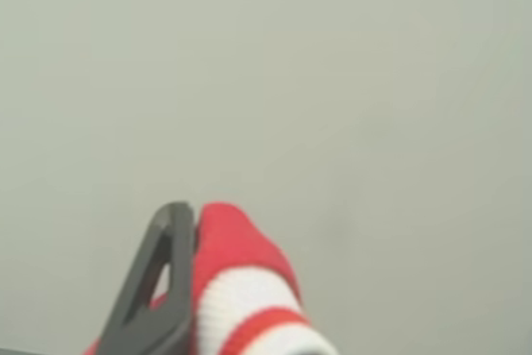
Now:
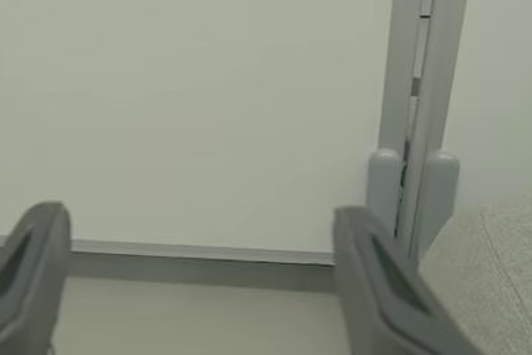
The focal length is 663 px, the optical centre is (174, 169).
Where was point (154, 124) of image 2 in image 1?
[299, 269]
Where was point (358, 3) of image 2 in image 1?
[531, 153]
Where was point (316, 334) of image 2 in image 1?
out of view
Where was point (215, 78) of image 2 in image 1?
[366, 225]
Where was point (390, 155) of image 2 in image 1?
out of view
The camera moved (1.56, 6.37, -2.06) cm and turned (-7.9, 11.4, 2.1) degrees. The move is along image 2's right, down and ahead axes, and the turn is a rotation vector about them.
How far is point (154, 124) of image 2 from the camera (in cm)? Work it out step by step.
In image 1: (299, 269)
Lens distortion: small
Corrected for the turn = (299, 269) rotated by (7.9, -11.4, -2.1) degrees = (167, 174)
Parallax in y = 174 - 124 = 50 px
Pixels from centre = 174 - 169 = 5 px
Depth = (focal length * move down - pixels from centre * move ahead) / parallax = (663 * 6.37 - 5 * (-2.06)) / 50 = (4223.31 - (-10.3)) / 50 = 4233.61 / 50 = 84.7 cm
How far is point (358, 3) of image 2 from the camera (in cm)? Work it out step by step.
In image 1: (531, 153)
Lens distortion: small
Corrected for the turn = (531, 153) rotated by (7.9, -11.4, -2.1) degrees = (376, 55)
Parallax in y = 55 - 3 = 52 px
Pixels from centre = 55 - 169 = -114 px
Depth = (focal length * move down - pixels from centre * move ahead) / parallax = (663 * 6.37 - (-114) * (-2.06)) / 52 = (4223.31 - 234.84) / 52 = 3988.47 / 52 = 76.7 cm
